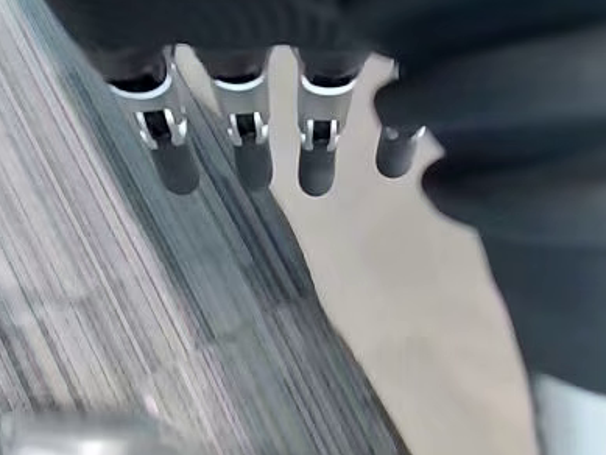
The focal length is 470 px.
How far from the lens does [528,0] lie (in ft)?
0.172

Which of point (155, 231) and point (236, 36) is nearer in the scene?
point (236, 36)

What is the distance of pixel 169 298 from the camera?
0.560 m

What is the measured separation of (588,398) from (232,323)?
0.534 metres

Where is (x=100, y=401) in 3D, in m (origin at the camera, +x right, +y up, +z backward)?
(-0.220, -0.188, -0.505)

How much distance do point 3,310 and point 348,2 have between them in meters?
0.548

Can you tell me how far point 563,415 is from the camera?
0.075 metres

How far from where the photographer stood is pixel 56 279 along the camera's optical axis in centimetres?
51.9

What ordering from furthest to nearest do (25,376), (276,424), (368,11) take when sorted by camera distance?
(276,424), (25,376), (368,11)

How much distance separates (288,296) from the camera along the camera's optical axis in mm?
617

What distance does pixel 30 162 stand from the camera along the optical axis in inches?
21.64

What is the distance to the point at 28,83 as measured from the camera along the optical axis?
578 millimetres

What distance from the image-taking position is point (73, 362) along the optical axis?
0.505 meters

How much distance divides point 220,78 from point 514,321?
10.6cm

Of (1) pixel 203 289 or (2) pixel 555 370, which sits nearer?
(2) pixel 555 370

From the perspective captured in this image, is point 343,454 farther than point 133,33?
Yes

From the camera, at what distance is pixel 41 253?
1.707 feet

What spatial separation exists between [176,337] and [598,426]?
527 millimetres

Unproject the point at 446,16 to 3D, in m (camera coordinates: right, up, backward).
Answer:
(0.017, 0.026, -0.058)

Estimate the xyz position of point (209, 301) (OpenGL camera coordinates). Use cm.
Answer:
(-11.6, -9.1, -57.7)

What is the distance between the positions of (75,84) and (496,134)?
2.128 ft

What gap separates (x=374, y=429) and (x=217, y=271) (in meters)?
0.290

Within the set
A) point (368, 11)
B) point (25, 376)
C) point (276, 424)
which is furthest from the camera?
point (276, 424)
